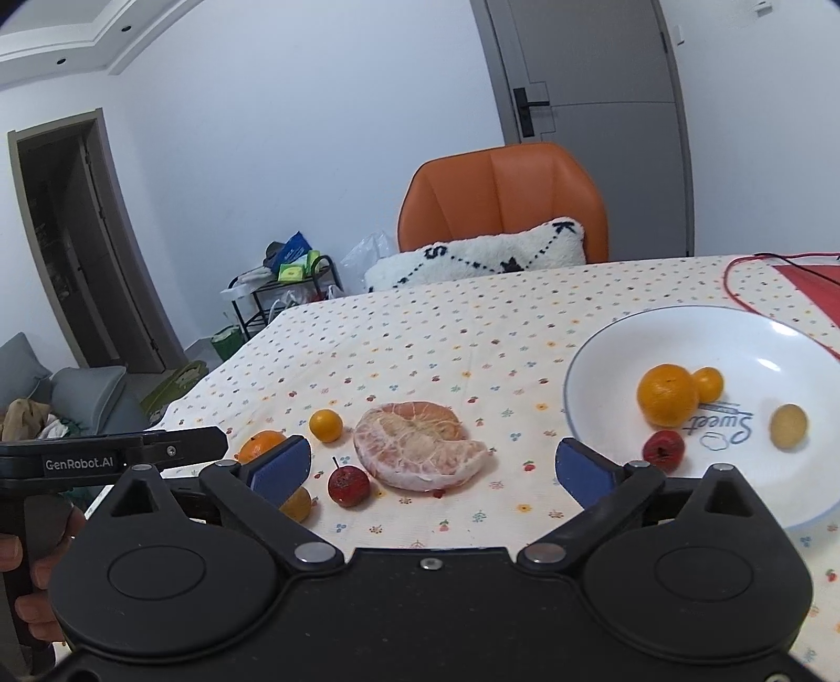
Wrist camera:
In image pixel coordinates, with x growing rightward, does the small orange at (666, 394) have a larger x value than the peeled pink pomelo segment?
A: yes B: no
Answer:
A
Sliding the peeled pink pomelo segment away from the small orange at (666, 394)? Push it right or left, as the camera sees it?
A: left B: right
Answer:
A
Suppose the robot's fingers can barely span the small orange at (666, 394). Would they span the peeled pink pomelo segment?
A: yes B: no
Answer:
B
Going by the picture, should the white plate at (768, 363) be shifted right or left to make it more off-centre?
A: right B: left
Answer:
A
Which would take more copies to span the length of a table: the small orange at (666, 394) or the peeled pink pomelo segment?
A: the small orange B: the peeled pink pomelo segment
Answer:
A
